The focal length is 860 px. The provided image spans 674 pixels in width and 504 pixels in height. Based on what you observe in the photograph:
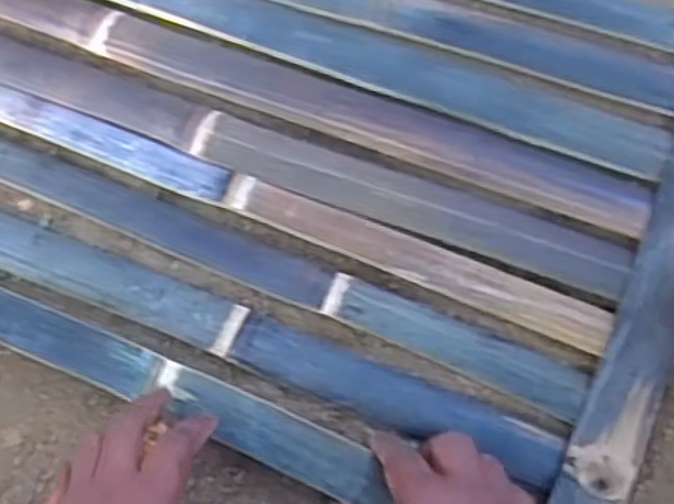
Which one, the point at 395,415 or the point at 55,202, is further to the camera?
the point at 55,202

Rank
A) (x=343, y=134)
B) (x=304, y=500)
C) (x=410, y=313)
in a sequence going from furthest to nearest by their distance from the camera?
(x=343, y=134)
(x=410, y=313)
(x=304, y=500)

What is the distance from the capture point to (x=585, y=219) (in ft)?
2.073

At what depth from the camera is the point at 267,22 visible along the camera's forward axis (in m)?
0.692

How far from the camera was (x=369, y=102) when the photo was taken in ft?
2.192

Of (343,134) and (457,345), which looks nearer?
(457,345)

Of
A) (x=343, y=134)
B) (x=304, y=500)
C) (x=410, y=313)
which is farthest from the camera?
(x=343, y=134)

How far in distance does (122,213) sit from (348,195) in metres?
0.166

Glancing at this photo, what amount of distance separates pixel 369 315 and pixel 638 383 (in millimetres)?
170

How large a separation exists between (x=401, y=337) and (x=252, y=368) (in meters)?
0.101

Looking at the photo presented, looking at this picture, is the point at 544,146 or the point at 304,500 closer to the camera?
the point at 304,500

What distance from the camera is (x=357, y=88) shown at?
2.212 feet

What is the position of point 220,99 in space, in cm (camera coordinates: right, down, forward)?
(-8.9, -11.7, 65.7)

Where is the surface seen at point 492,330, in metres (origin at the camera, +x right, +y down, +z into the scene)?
(0.103, 0.053, 0.598)

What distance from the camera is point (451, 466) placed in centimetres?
48.8

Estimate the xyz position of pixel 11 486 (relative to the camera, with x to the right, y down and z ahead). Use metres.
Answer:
(-0.210, 0.152, 0.527)

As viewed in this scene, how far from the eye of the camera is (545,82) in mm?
693

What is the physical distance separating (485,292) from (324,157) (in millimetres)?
150

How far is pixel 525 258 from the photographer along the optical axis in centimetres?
61.7

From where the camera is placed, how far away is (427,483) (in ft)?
1.537

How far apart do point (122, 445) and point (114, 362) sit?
8.8 cm

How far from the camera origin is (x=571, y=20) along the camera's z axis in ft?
2.362

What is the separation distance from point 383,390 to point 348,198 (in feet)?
0.463
